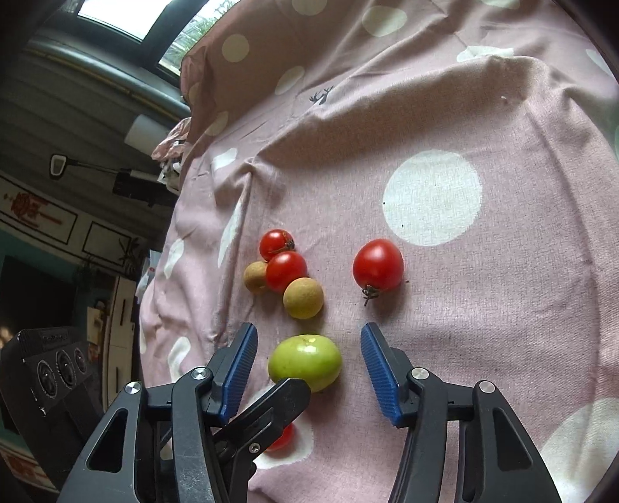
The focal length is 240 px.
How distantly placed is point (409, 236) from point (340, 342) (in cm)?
7.6

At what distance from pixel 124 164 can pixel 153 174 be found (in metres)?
0.301

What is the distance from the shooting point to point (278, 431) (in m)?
0.079

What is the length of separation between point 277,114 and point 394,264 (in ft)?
0.983

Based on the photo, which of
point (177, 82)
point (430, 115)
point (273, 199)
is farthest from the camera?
point (177, 82)

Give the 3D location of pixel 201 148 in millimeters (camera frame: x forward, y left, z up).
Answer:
(464, 240, 232)

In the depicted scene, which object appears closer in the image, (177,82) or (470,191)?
(470,191)

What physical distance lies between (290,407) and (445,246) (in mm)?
115

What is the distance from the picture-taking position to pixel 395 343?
116 mm

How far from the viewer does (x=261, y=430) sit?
73 millimetres

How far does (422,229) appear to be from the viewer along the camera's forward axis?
5.14 inches

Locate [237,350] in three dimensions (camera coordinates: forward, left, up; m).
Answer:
(0.090, 0.030, -0.040)

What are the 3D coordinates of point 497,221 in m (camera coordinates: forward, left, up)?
(0.100, -0.102, 0.018)

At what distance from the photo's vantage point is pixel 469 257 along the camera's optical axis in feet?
0.350

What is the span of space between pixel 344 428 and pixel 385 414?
0.060m

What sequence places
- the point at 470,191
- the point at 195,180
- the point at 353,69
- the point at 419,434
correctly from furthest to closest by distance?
the point at 195,180 > the point at 353,69 > the point at 470,191 > the point at 419,434

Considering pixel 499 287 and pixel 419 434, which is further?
pixel 499 287

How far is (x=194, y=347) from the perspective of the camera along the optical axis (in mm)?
232

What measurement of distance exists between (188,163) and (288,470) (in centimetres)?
57.7

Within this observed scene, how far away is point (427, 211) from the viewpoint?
13.2 centimetres

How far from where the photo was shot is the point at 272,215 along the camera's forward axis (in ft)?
0.718

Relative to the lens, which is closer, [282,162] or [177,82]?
[282,162]

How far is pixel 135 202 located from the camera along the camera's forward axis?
156.8 centimetres
